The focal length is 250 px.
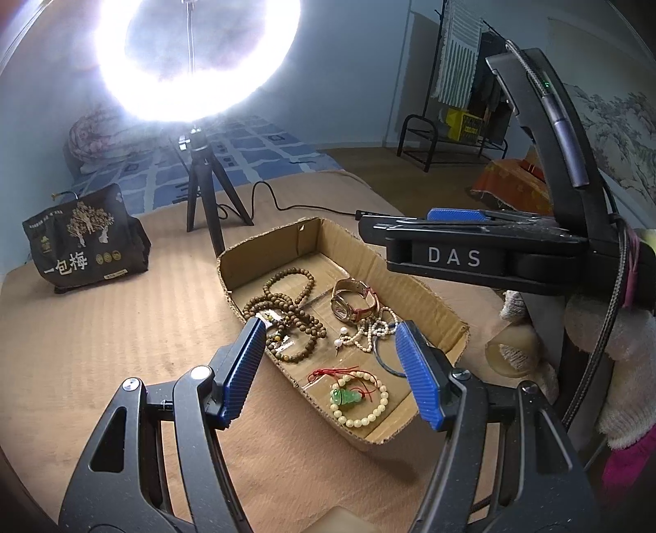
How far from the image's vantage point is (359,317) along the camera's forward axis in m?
0.290

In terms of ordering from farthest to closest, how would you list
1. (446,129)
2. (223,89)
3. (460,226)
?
(446,129), (223,89), (460,226)

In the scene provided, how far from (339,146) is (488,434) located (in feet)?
6.578

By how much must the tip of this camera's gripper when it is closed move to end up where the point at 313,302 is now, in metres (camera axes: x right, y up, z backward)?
(-0.019, -0.020, -0.183)

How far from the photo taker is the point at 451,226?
0.295ft

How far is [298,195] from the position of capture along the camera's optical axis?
0.534m

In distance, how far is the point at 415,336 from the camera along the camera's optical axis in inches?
3.97

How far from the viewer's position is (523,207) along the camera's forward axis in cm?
117.5

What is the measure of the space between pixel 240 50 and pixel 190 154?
156 mm

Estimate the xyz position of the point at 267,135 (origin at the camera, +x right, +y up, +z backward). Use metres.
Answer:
(-0.259, 0.516, -0.952)

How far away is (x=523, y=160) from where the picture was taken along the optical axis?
4.282 ft

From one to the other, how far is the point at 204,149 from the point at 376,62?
1869 millimetres

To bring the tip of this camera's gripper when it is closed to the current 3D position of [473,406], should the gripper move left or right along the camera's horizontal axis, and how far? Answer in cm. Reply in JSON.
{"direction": "right", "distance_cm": 4.5}

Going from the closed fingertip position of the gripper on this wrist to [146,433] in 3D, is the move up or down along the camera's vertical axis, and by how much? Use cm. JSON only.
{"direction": "down", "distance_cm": 2.1}

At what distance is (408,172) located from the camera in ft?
5.359

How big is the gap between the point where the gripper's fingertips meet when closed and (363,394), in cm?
14.4

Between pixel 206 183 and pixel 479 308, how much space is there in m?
0.448

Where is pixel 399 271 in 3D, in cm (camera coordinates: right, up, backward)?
(3.0, -0.5, -10.5)

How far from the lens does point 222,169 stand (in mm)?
343

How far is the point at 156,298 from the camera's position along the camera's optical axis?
0.292 metres

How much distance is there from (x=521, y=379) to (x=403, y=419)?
21.6cm

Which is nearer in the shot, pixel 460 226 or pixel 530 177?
pixel 460 226

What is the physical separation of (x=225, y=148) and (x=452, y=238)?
0.910m

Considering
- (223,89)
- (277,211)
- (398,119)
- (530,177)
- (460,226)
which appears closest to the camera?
(460,226)

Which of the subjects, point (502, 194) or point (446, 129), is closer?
point (502, 194)

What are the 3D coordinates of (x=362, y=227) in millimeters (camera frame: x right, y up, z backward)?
(22, 21, -165)
